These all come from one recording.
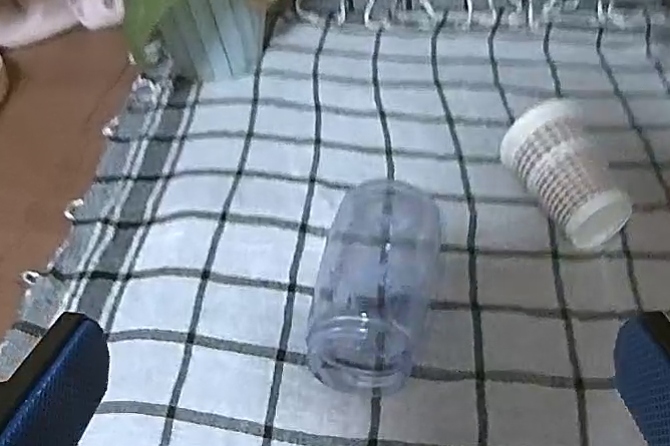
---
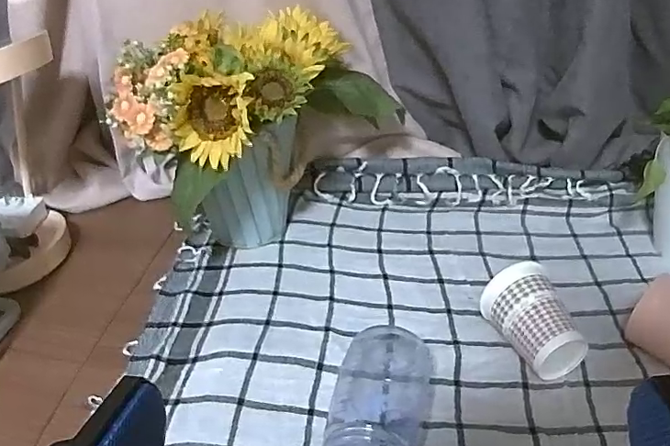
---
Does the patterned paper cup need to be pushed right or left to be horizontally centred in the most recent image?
left

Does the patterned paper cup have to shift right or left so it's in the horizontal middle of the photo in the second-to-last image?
left

